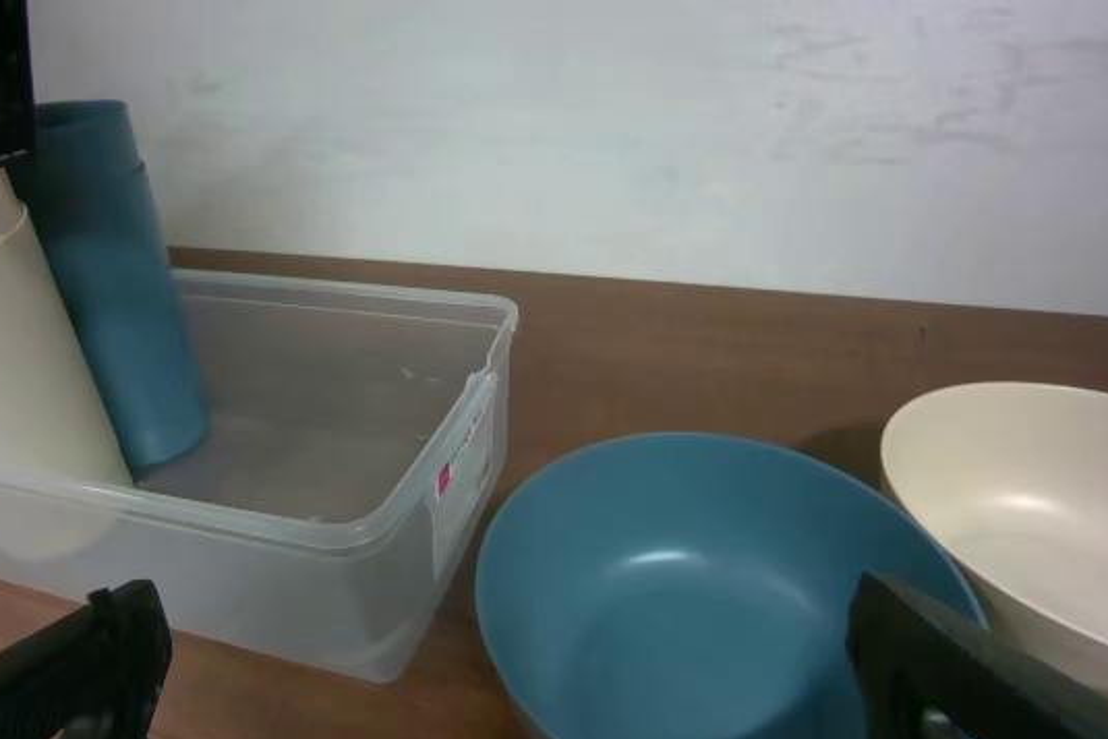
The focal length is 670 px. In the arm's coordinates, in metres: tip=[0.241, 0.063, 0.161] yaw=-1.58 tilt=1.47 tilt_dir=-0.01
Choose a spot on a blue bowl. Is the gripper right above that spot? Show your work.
Blue bowl: pixel (678, 551)
Going straight down, the gripper lands: below the image
Offset right in the image ~ 0.078 m
Offset up in the image ~ 0.162 m
Image right, in the arm's axes = (cos(yaw), sin(yaw)) = (cos(-1.58), sin(-1.58)) = (-0.009, -1.000)
Image up, in the arm's axes = (-sin(yaw), cos(yaw)) = (1.000, -0.009)
Move = offset right * image right + offset up * image up = 0.078 * (-0.009, -1.000) + 0.162 * (1.000, -0.009) = (0.161, -0.079) m
Goal = tip + move = (0.241, 0.063) + (0.161, -0.079) = (0.402, -0.016) m
Distance to move = sqrt(0.161**2 + (-0.079)**2) = 0.179 m
Lined up (within 0.02 m)? 0.179 >= 0.02, so no
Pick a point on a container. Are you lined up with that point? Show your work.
Container: pixel (293, 530)
Going straight down, the gripper lands: below the image
Offset right in the image ~ -0.071 m
Offset up in the image ~ 0.102 m
Image right, in the arm's axes = (cos(yaw), sin(yaw)) = (cos(-1.58), sin(-1.58)) = (-0.009, -1.000)
Image up, in the arm's axes = (-sin(yaw), cos(yaw)) = (1.000, -0.009)
Move = offset right * image right + offset up * image up = -0.071 * (-0.009, -1.000) + 0.102 * (1.000, -0.009) = (0.103, 0.070) m
Goal = tip + move = (0.241, 0.063) + (0.103, 0.070) = (0.344, 0.133) m
Distance to move = sqrt(0.103**2 + 0.070**2) = 0.125 m
Lined up (within 0.02 m)? 0.125 >= 0.02, so no
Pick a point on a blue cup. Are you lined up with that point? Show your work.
Blue cup: pixel (79, 183)
Going straight down, the gripper lands: below the image
Offset right in the image ~ -0.195 m
Offset up in the image ~ 0.250 m
Image right, in the arm's axes = (cos(yaw), sin(yaw)) = (cos(-1.58), sin(-1.58)) = (-0.009, -1.000)
Image up, in the arm's axes = (-sin(yaw), cos(yaw)) = (1.000, -0.009)
Move = offset right * image right + offset up * image up = -0.195 * (-0.009, -1.000) + 0.250 * (1.000, -0.009) = (0.252, 0.193) m
Goal = tip + move = (0.241, 0.063) + (0.252, 0.193) = (0.493, 0.256) m
Distance to move = sqrt(0.252**2 + 0.193**2) = 0.317 m
Lined up (within 0.02 m)? 0.317 >= 0.02, so no
